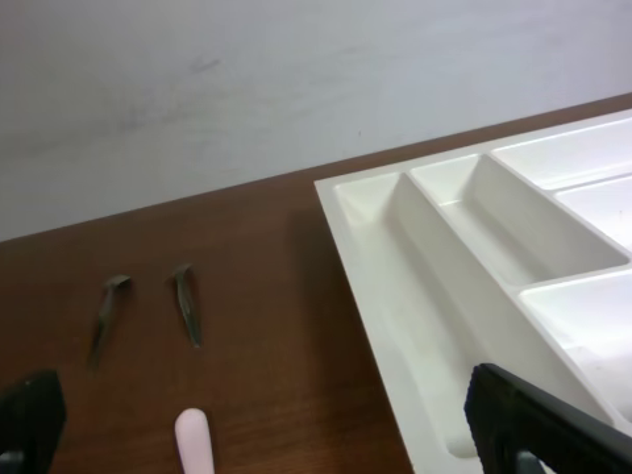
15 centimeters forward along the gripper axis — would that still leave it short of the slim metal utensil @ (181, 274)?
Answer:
Yep.
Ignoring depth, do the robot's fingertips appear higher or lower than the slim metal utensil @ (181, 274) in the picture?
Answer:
The robot's fingertips are lower in the picture.
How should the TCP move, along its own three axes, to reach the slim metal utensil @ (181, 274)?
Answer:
You'd move 93 millimeters to the left, 163 millimeters down and 320 millimeters forward.
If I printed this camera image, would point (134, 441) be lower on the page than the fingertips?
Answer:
Yep.
